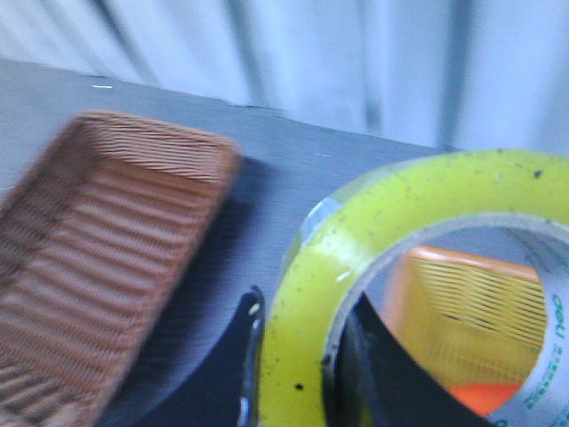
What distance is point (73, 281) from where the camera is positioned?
1.568ft

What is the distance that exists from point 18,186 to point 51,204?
1.55 inches

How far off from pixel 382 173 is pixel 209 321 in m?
0.39

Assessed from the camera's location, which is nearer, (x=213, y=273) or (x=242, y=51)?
(x=213, y=273)

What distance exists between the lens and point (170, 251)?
480mm

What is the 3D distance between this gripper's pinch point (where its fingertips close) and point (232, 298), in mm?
346

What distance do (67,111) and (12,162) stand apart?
11.0 cm

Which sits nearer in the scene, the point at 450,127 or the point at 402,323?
the point at 402,323

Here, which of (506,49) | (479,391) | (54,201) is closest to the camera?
(479,391)

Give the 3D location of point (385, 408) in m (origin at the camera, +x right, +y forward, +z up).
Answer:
(0.014, 0.063, -0.029)

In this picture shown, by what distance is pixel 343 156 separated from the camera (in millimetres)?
540

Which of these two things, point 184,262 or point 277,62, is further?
point 277,62

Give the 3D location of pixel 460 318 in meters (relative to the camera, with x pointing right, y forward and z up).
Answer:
(0.156, 0.397, -0.104)

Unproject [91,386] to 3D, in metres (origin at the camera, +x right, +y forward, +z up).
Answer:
(-0.182, 0.406, -0.168)

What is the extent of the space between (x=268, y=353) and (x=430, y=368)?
337mm

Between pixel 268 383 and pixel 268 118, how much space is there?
54.0 cm

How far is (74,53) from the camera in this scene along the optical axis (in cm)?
68.3

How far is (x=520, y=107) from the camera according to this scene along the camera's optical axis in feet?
1.45

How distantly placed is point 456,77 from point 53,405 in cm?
48.3

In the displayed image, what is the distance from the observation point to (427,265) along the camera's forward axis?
382 mm

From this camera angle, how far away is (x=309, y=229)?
9.3 centimetres

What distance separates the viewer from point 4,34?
0.72 m

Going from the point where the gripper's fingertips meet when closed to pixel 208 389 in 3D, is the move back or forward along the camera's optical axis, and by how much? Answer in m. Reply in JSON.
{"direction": "back", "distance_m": 0.046}

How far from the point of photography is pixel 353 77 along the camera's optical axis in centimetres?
47.0

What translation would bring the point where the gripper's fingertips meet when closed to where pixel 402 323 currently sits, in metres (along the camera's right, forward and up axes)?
(0.091, 0.234, -0.064)

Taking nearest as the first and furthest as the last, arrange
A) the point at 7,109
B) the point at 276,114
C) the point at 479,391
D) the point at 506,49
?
the point at 479,391
the point at 506,49
the point at 276,114
the point at 7,109

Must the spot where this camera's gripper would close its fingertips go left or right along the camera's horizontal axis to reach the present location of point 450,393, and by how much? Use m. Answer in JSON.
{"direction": "right", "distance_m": 0.024}
